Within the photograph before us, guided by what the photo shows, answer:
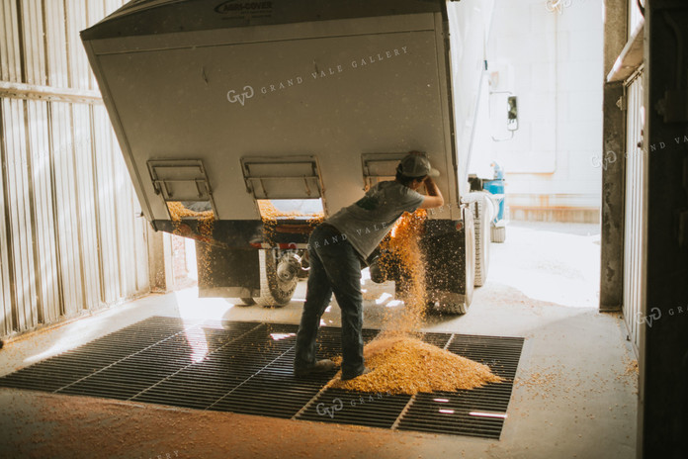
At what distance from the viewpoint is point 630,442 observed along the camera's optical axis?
3777mm

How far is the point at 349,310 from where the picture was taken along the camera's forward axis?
192 inches

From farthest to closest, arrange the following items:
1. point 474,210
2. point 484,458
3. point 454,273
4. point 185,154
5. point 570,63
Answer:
point 570,63 > point 474,210 > point 454,273 > point 185,154 > point 484,458

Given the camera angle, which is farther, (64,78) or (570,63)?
(570,63)

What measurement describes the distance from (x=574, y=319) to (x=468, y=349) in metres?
1.56

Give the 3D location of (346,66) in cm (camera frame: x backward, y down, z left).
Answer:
(-447, -115, -2)

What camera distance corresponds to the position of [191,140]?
17.0 feet

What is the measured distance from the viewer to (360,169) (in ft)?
16.2

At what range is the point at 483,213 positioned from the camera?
26.9 feet

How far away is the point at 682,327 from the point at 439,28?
2471mm

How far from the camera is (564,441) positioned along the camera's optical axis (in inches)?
151

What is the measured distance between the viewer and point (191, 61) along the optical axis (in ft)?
15.6

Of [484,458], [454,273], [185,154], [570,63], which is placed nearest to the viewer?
[484,458]

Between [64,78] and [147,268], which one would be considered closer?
[64,78]

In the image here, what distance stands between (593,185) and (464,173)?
33.9ft

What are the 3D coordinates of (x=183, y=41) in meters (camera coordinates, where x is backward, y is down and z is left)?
(-4.65, -1.38, 1.18)

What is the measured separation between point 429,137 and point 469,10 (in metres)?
1.57

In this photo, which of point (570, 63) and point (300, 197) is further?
point (570, 63)

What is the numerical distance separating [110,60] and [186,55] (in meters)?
0.69

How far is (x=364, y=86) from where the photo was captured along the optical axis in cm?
452

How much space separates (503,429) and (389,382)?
1095 mm

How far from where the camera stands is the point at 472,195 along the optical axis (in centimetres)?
769

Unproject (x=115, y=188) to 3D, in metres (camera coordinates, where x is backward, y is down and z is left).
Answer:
(-8.02, -0.52, 2.90)
